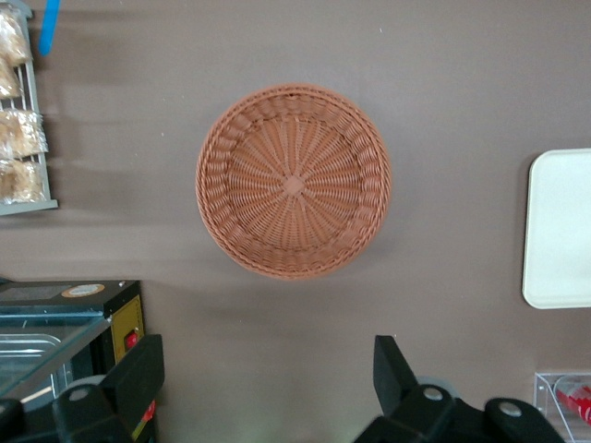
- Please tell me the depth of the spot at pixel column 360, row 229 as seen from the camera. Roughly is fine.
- It's 22 inches away.
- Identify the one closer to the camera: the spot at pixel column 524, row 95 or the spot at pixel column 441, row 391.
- The spot at pixel column 441, row 391, I think.
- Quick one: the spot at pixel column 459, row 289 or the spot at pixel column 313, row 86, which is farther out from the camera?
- The spot at pixel column 459, row 289 is deeper.
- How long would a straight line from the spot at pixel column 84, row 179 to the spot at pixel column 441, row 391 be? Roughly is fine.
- The distance is about 26 inches.
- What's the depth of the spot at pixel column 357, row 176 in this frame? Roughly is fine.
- It's 23 inches away.
